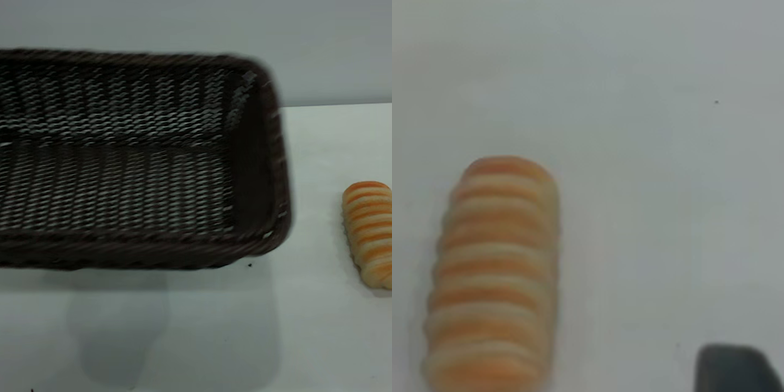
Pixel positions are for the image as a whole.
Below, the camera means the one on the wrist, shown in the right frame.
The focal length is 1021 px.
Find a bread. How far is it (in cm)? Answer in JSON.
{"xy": [495, 281], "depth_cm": 49.6}
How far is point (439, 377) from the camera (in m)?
0.477
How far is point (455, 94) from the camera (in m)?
0.645
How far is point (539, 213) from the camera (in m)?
0.533
